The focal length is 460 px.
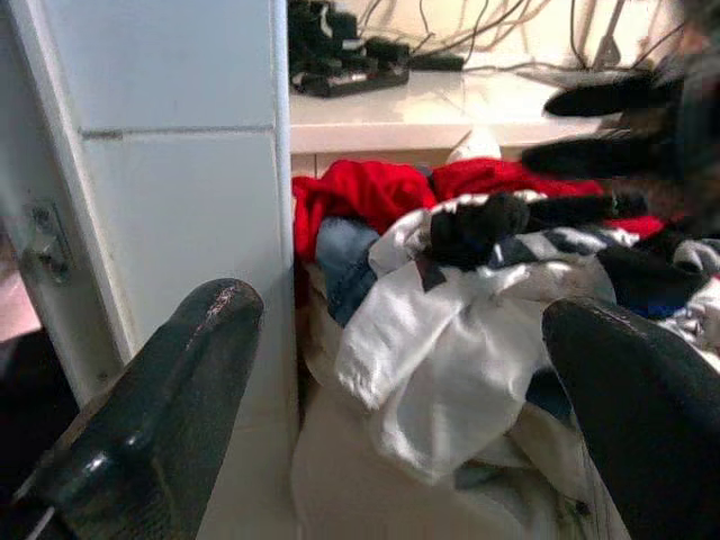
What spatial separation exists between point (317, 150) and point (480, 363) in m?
0.382

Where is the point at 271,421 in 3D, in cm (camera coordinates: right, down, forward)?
(-9.4, 14.6, 46.3)

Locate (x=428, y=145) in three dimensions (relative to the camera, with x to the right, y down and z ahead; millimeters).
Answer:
(87, -179, 613)

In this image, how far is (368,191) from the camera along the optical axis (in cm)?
41.2

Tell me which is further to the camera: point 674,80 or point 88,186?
point 88,186

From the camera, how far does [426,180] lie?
1.522 feet

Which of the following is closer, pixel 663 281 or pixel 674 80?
pixel 674 80

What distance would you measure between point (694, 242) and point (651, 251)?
0.089 feet

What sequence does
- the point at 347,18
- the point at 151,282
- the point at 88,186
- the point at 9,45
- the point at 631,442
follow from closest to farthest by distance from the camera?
the point at 631,442 → the point at 9,45 → the point at 88,186 → the point at 151,282 → the point at 347,18

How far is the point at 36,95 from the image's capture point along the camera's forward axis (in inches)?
10.03

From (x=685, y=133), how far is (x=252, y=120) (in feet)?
0.807

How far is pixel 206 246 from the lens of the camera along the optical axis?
0.344m

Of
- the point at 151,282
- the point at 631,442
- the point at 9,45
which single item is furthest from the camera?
the point at 151,282

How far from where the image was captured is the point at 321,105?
0.664 metres

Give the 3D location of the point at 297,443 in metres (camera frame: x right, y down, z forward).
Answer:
(-0.071, 0.178, 0.489)

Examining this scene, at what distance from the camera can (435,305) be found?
31.0 cm

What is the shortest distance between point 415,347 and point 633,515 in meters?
0.223

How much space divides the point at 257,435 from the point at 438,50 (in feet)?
3.023

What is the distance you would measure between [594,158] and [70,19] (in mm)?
290

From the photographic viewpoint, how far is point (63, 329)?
0.331 meters

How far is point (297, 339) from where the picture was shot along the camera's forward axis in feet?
1.494

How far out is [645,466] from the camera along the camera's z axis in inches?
2.78

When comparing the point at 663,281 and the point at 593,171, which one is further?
the point at 663,281
